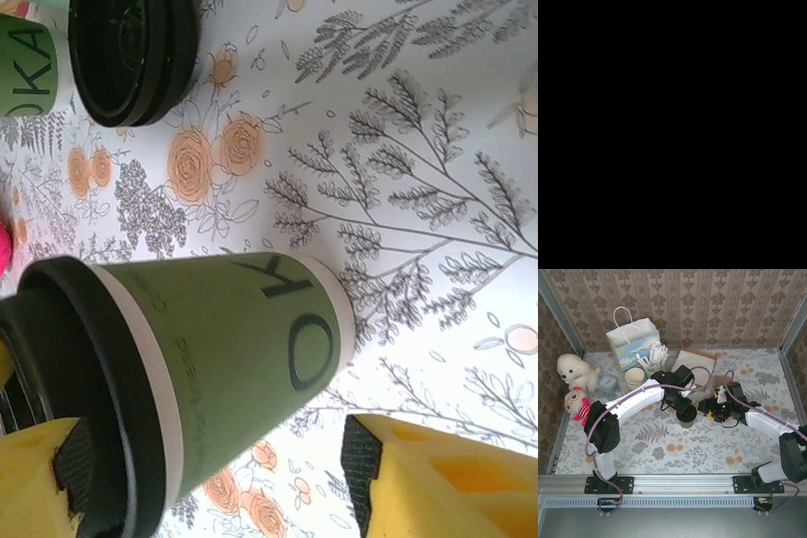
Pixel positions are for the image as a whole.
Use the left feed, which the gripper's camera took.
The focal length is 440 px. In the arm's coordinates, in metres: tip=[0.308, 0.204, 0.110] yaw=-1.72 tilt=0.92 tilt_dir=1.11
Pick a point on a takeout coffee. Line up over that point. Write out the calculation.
Takeout coffee: pixel (232, 336)
Where the gripper would land: (431, 332)
Gap right in the image ~ -0.026 m
Gap up in the image ~ 0.009 m
Image right, in the arm's axes = (cos(yaw), sin(yaw)) = (cos(-1.72), sin(-1.72)) = (-0.149, -0.989)
Image up, in the arm's axes = (-sin(yaw), cos(yaw)) = (0.989, -0.149)
Move = gap right * image right + gap up * image up = -0.026 * (-0.149, -0.989) + 0.009 * (0.989, -0.149) = (0.013, 0.024) m
Target = tip + move = (0.308, 0.204) + (0.013, 0.024) = (0.321, 0.228) m
Distance to move = sqrt(0.013**2 + 0.024**2) = 0.027 m
Lined up before moving (within 0.02 m)? 0.027 >= 0.02, so no
